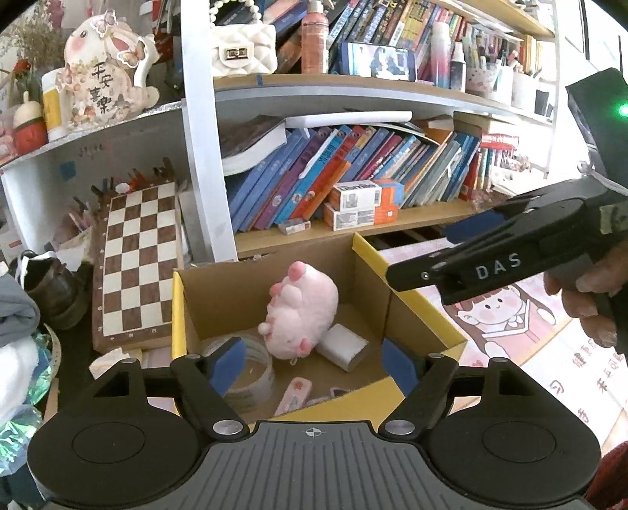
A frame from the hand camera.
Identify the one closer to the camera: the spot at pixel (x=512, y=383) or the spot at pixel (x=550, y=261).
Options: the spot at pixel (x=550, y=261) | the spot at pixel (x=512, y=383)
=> the spot at pixel (x=512, y=383)
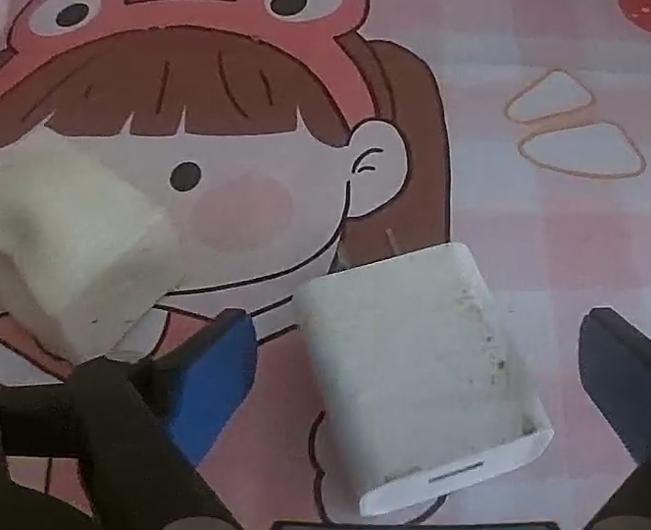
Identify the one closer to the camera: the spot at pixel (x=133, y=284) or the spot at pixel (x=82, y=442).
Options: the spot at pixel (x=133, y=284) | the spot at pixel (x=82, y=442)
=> the spot at pixel (x=82, y=442)
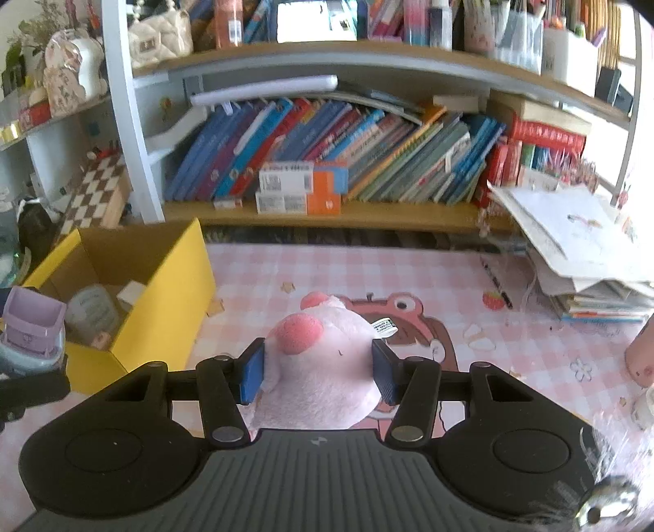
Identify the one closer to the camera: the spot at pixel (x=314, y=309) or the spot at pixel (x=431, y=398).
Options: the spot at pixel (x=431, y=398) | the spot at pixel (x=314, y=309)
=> the spot at pixel (x=431, y=398)
